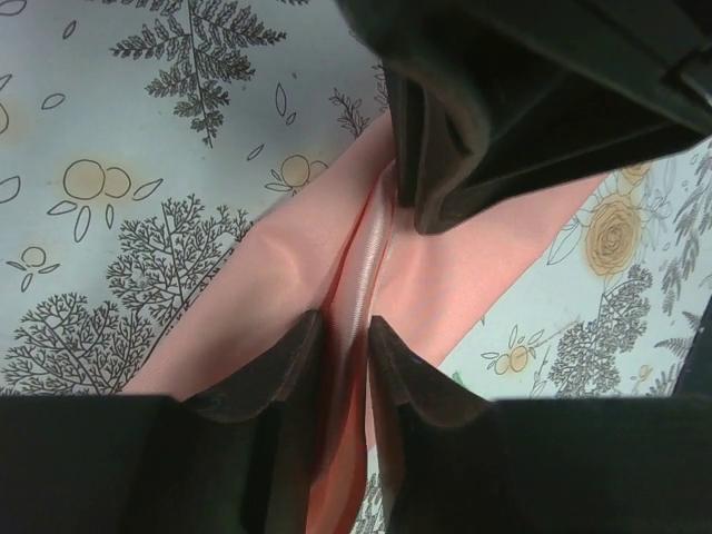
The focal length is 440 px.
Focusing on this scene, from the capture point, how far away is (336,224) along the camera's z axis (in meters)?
0.142

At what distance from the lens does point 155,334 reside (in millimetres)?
132

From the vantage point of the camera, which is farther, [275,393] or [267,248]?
[267,248]

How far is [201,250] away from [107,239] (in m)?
0.026

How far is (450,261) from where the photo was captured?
15.8 centimetres

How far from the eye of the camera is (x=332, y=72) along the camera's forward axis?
0.457 ft

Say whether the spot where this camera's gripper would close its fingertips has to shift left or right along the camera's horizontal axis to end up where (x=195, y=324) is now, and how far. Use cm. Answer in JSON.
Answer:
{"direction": "left", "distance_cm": 4.5}

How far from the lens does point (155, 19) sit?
0.116 metres

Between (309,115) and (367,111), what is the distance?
21 millimetres

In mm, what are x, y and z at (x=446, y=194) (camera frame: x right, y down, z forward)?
(24, -18, 104)

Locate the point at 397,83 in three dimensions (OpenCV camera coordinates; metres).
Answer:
(0.012, -0.043, 0.099)

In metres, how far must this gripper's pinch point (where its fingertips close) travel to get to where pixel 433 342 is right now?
0.036

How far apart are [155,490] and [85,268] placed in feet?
0.362

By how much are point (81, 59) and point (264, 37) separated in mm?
49

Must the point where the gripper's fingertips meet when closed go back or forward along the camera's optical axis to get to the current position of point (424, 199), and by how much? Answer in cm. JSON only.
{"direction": "back", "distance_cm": 3.3}

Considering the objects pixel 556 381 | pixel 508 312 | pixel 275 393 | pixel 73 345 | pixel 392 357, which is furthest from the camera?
pixel 556 381

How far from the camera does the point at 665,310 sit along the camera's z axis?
9.65 inches

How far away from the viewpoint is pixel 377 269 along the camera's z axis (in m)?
0.145

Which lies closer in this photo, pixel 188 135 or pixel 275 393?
pixel 275 393

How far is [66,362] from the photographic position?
0.406ft

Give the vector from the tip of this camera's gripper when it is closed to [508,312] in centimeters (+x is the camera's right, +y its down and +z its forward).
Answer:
(7.3, 0.0, 4.4)

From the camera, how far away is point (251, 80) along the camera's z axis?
0.130 metres

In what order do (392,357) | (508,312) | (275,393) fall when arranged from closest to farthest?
1. (275,393)
2. (392,357)
3. (508,312)

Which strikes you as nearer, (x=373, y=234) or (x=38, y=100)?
(x=38, y=100)

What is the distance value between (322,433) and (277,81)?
10.9cm

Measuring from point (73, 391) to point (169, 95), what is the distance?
0.294 feet

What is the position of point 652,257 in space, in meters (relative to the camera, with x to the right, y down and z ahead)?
(0.163, -0.007, 0.230)
